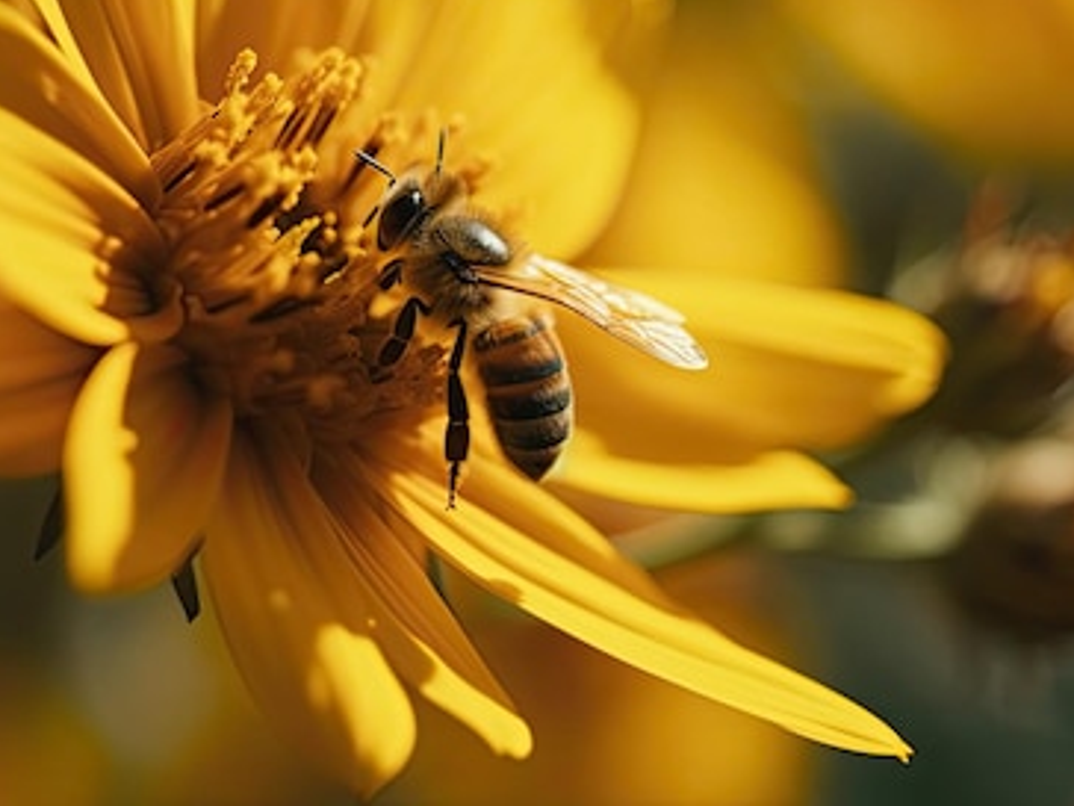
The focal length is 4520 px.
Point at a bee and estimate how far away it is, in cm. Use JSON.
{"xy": [503, 314], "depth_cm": 18.0}
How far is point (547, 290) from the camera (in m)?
0.183
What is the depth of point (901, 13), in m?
0.272
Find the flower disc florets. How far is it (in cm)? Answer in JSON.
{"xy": [287, 255], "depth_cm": 17.6}
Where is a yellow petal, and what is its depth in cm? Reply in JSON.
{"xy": [615, 600], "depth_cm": 17.3}
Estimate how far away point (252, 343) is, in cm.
17.5
